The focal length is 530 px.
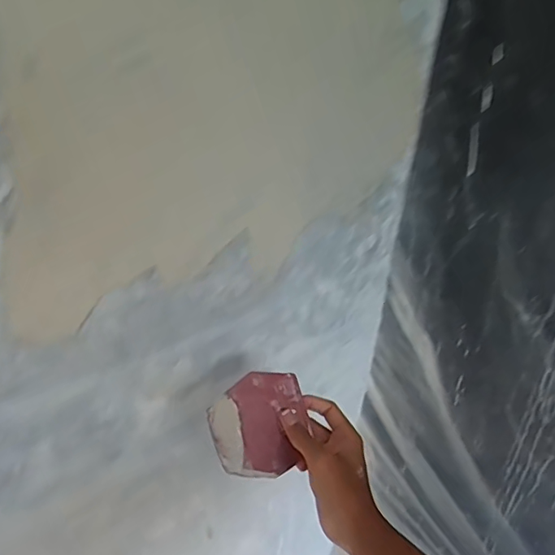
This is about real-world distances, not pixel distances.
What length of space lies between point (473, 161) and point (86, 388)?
1.677ft

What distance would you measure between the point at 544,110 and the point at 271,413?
41.7 centimetres

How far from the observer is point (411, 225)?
79.2 cm

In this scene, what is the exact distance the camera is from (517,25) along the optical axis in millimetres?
553

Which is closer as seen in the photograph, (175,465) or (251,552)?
(175,465)

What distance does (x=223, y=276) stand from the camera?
19.62 inches

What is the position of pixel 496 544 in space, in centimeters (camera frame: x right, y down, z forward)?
(45.8, 55.9, 105.1)

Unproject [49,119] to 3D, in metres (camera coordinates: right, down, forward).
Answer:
(-0.152, -0.103, 0.364)

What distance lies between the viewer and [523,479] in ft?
2.827

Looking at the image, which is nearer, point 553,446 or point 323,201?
point 323,201

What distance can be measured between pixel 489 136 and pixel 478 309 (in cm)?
25.1

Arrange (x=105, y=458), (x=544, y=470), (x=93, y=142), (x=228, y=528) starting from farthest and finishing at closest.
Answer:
1. (x=544, y=470)
2. (x=228, y=528)
3. (x=105, y=458)
4. (x=93, y=142)

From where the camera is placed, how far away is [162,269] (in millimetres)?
448

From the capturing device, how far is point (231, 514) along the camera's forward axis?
0.704 metres

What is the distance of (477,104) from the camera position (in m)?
0.613

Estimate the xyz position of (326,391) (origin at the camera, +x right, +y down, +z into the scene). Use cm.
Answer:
(6.6, 15.6, 70.7)

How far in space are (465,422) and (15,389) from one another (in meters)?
0.759

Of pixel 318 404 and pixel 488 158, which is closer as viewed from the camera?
pixel 318 404

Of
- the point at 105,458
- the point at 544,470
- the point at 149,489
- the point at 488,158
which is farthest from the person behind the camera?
the point at 544,470

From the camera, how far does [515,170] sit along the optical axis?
0.631 meters

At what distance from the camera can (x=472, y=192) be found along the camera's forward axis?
0.687 m

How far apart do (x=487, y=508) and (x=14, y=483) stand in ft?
2.949

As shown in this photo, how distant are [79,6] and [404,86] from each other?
0.298 metres
